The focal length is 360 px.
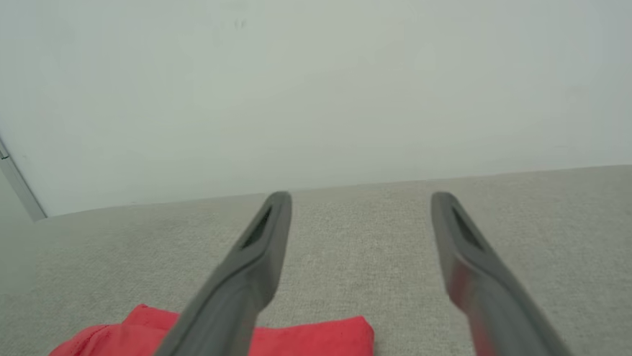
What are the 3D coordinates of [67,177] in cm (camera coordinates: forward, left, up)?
(88.0, 58.1, 0.1)

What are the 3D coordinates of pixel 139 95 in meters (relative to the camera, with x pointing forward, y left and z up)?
(0.731, 0.345, 0.162)

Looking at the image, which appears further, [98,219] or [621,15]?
[98,219]

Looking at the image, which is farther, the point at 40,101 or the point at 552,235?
the point at 40,101

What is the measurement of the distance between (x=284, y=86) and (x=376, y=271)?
1.413ft

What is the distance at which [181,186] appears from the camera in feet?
2.622

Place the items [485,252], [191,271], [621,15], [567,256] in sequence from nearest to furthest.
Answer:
[485,252], [567,256], [191,271], [621,15]

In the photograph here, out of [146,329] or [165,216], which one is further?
[165,216]

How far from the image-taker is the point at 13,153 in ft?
2.926

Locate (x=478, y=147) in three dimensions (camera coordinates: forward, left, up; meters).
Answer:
(0.599, -0.286, 0.055)

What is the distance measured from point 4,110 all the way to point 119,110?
0.308 metres

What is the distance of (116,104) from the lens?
754mm

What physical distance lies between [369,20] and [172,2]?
34.5 centimetres

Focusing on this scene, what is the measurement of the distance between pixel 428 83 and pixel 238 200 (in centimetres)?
36.0

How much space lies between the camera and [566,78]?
0.518m

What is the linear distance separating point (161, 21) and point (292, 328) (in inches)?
23.95

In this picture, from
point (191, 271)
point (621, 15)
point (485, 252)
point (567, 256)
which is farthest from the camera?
point (621, 15)

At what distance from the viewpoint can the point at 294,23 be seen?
1.957 feet

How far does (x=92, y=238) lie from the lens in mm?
515

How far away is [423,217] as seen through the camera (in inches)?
14.89

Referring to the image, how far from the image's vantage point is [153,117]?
0.744 m

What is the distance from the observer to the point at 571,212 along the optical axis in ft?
1.093

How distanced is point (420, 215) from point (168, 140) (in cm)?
57.3
